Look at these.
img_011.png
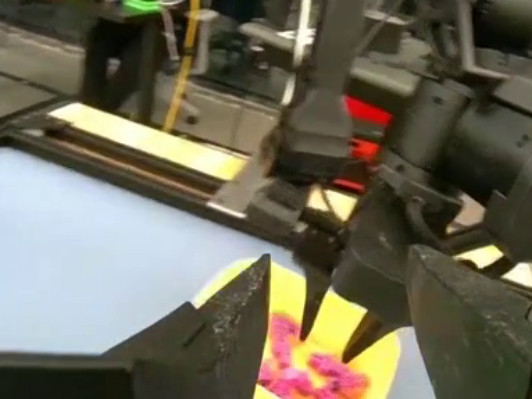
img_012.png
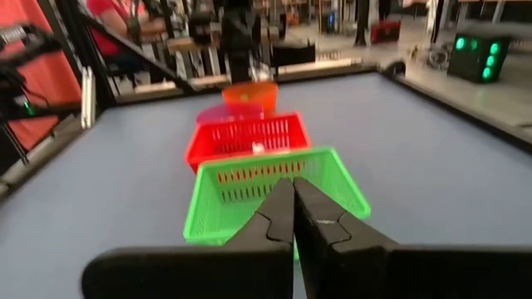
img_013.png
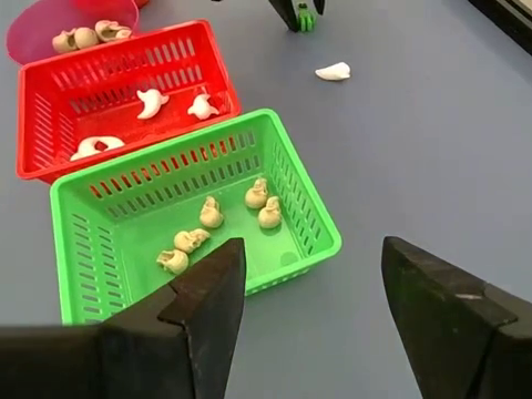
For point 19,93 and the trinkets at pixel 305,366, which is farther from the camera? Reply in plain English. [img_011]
Of the two, point 19,93 and the trinkets at pixel 305,366, the farther is point 19,93.
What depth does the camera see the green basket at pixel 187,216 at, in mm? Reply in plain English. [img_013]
The distance between the camera and the green basket at pixel 187,216 comes out to 271 mm.
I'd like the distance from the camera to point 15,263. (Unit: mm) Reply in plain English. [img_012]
Along the camera's viewing axis, point 15,263 is 276 mm out.
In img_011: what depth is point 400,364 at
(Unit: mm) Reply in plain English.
The distance between the lens and point 400,364 is 423 mm.
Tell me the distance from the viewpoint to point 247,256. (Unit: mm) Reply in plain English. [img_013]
Point 247,256 appears at a camera distance of 252 mm.
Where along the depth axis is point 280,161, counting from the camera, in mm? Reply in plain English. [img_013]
Relative to the camera, point 280,161 sits at a depth of 245 mm.
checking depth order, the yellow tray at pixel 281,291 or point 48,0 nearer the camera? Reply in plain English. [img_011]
Depth-wise, of the yellow tray at pixel 281,291 and point 48,0, the nearer is the yellow tray at pixel 281,291.
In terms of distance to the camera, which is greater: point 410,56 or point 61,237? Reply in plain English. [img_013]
As for point 410,56 and point 61,237, the farther away is point 410,56.
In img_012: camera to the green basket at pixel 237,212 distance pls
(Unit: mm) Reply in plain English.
The distance between the lens and the green basket at pixel 237,212 is 303 mm.
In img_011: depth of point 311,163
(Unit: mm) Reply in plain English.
From the lens, point 311,163 is about 473 mm away.
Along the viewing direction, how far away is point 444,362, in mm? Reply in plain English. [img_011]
Measured from the camera, point 444,362 is 82 mm away.
